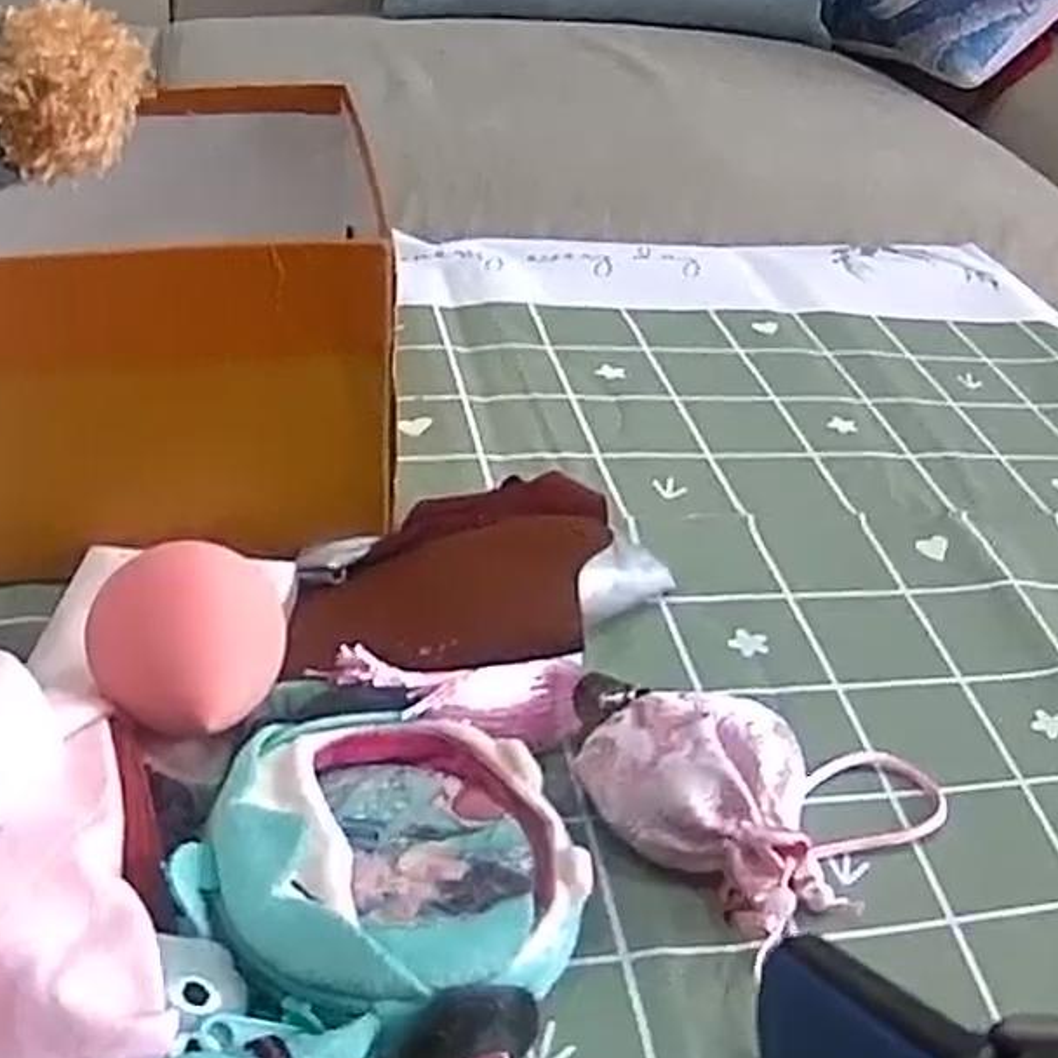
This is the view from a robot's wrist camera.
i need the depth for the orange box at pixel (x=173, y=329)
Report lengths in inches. 14.9 inches, roughly.
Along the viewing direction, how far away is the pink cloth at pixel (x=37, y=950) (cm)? Roughly 25.2 centimetres.
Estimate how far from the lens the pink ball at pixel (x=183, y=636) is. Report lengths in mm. The depth is 327 millimetres.
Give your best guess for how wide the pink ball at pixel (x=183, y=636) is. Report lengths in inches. The pink ball at pixel (x=183, y=636): about 2.0 inches.
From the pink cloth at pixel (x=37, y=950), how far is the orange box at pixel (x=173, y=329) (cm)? Estimated: 19.9 centimetres.
